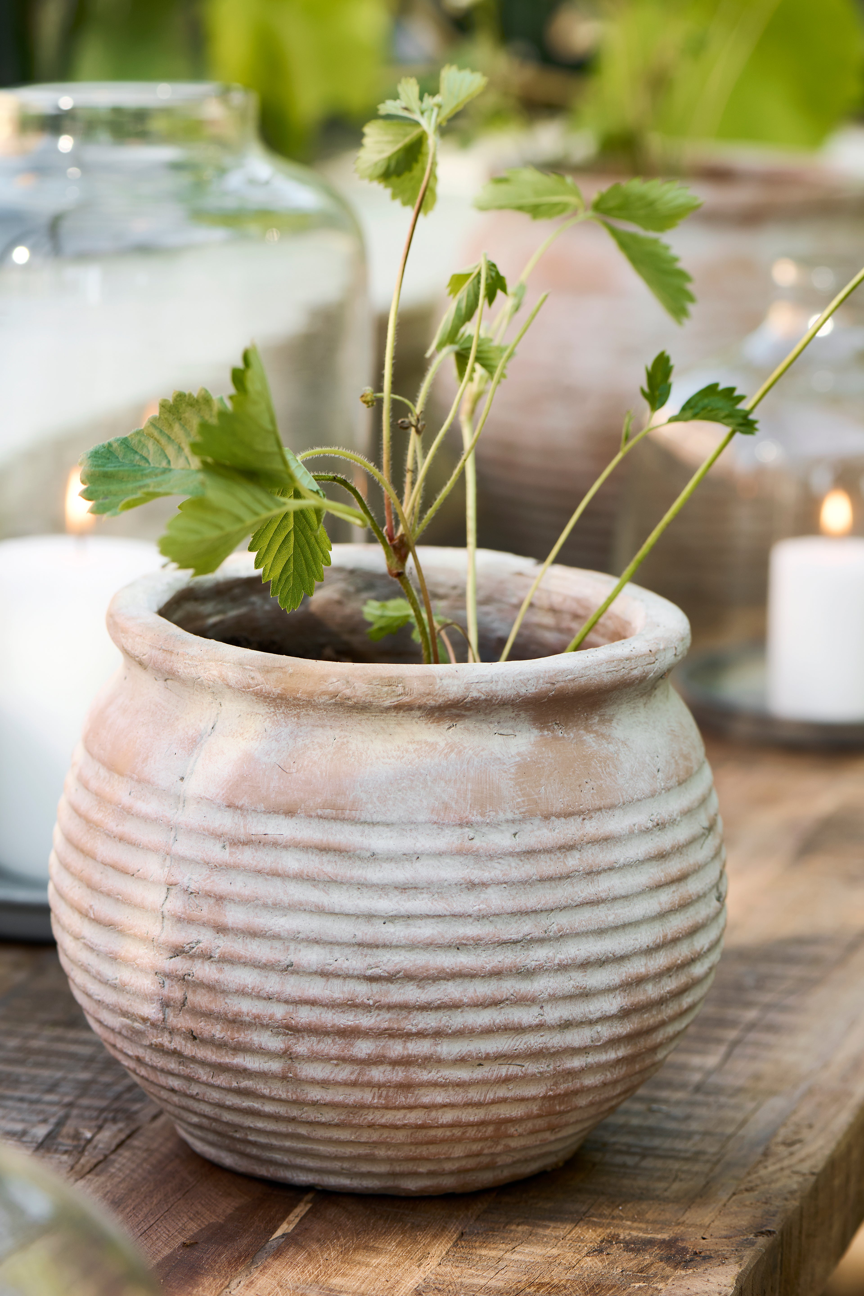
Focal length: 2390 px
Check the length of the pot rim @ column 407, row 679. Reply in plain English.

A ruler laid along the pot rim @ column 407, row 679 would read about 163 mm.

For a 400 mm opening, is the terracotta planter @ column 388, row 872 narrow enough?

Yes.

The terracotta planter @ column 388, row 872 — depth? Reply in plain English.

The range from the camera to the terracotta planter @ column 388, row 872 is 657 mm.

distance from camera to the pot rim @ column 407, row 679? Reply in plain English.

The camera is separated from the pot rim @ column 407, row 679 by 660 mm.

